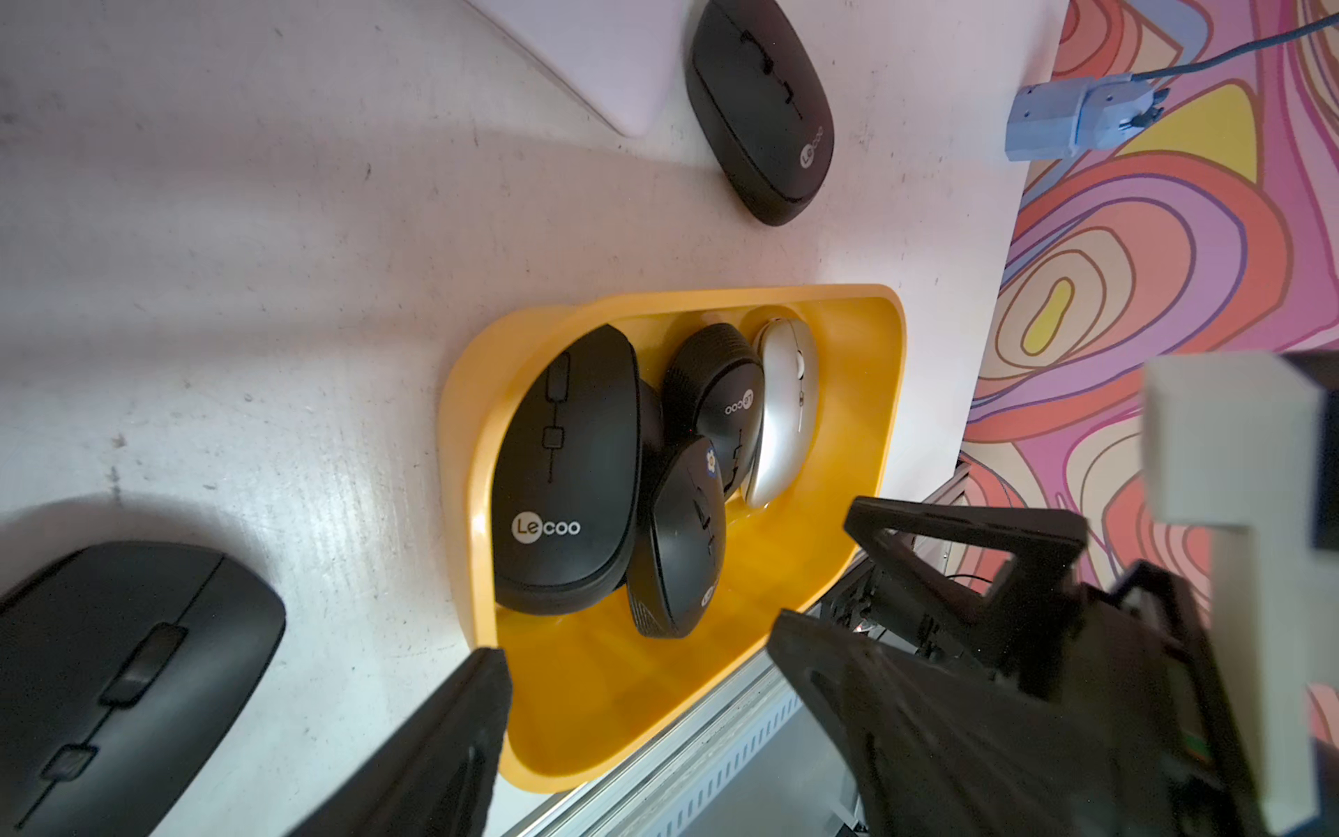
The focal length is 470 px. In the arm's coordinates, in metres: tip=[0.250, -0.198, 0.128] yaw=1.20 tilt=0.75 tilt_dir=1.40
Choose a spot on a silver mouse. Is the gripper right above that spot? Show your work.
Silver mouse: at (783, 344)
Where the gripper would land: (524, 536)
Gap right in the image ≈ 0.168 m
Gap up in the image ≈ 0.028 m
Image right, in the arm's axes = (cos(yaw), sin(yaw)) = (cos(1.20), sin(1.20)) = (0.362, 0.932)
Image up, in the arm's axes = (-sin(yaw), cos(yaw)) = (-0.932, 0.362)
Move = gap right · image right + gap up · image up = 0.168 · (0.362, 0.932) + 0.028 · (-0.932, 0.362) = (0.035, 0.167) m
Target = tip + move = (0.250, -0.198) + (0.035, 0.167) = (0.285, -0.031) m
Distance to move = √(0.035² + 0.167²) = 0.171 m
Lined up (within 0.02 m)? 0.171 ≥ 0.02, so no
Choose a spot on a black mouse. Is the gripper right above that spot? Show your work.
Black mouse: at (755, 88)
Where the gripper would land: (524, 536)
Gap right in the image ≈ 0.128 m
Gap up in the image ≈ 0.135 m
Image right, in the arm's axes = (cos(yaw), sin(yaw)) = (cos(1.20), sin(1.20)) = (0.362, 0.932)
Image up, in the arm's axes = (-sin(yaw), cos(yaw)) = (-0.932, 0.362)
Move = gap right · image right + gap up · image up = 0.128 · (0.362, 0.932) + 0.135 · (-0.932, 0.362) = (-0.079, 0.168) m
Target = tip + move = (0.250, -0.198) + (-0.079, 0.168) = (0.171, -0.030) m
Distance to move = √((-0.079)² + 0.168²) = 0.186 m
Lined up (within 0.02 m)? 0.186 ≥ 0.02, so no
